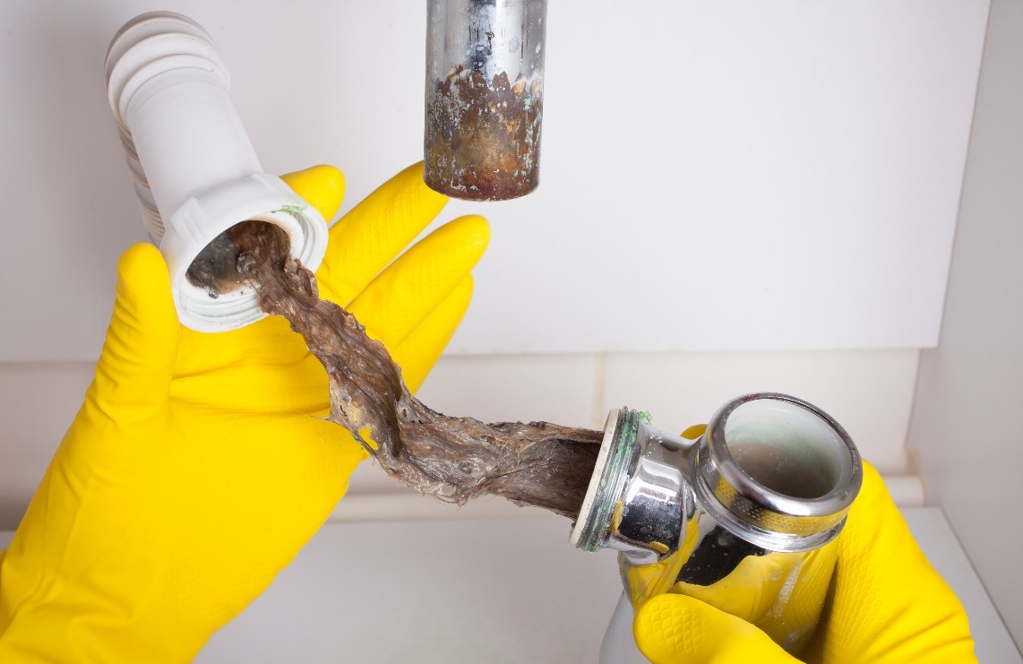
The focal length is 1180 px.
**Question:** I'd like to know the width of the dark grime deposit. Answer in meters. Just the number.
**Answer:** 0.026

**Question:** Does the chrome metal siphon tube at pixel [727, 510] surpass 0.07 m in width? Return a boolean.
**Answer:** true

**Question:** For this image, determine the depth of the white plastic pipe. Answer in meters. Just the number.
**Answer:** 0.385

